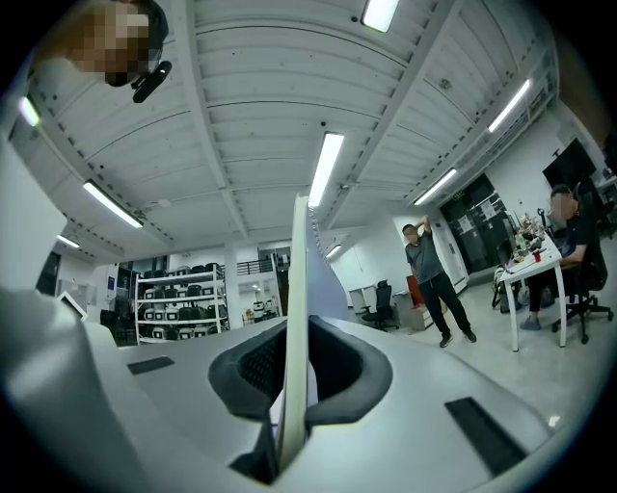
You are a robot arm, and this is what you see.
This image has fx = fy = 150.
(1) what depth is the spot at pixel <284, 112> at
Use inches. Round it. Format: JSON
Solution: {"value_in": 48}
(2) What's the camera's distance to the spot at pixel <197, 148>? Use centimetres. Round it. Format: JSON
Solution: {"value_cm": 129}
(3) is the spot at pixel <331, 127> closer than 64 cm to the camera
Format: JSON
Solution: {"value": false}
